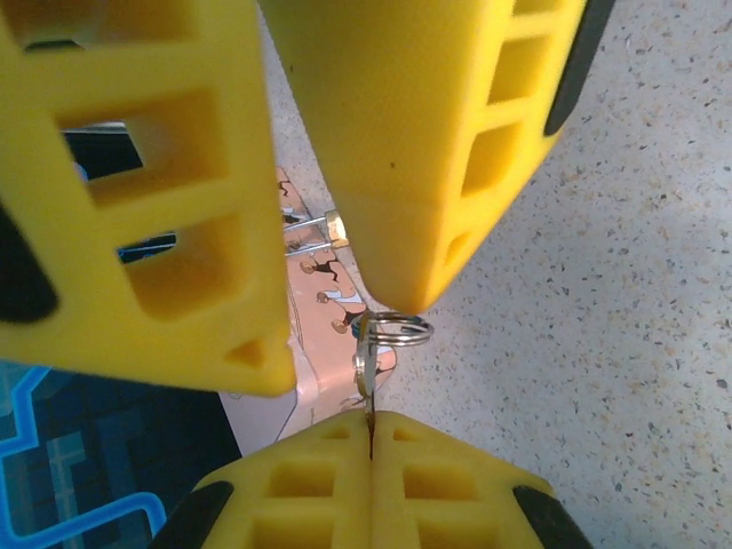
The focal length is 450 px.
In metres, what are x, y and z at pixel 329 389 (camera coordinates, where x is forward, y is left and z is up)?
(0.307, 0.025, -0.080)

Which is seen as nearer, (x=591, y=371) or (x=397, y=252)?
(x=397, y=252)

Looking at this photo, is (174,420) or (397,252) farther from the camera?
(174,420)

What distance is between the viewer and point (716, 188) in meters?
0.164

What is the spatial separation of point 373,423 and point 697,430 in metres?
0.172

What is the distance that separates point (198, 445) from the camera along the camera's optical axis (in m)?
0.562

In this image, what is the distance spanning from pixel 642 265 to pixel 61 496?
58.9 cm

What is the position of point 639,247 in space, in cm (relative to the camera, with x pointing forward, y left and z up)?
(18.9, -11.7, 1.1)

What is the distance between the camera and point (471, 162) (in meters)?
0.058

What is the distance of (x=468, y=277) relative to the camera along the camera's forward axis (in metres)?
0.270

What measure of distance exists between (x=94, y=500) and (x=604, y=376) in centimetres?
54.0

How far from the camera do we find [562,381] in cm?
22.9

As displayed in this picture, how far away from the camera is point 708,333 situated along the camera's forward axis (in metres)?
0.174

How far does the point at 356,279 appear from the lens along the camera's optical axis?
1.210 ft

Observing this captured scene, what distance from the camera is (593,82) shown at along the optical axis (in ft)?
0.635

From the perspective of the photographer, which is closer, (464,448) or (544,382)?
(464,448)

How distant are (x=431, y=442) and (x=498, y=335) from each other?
0.635ft
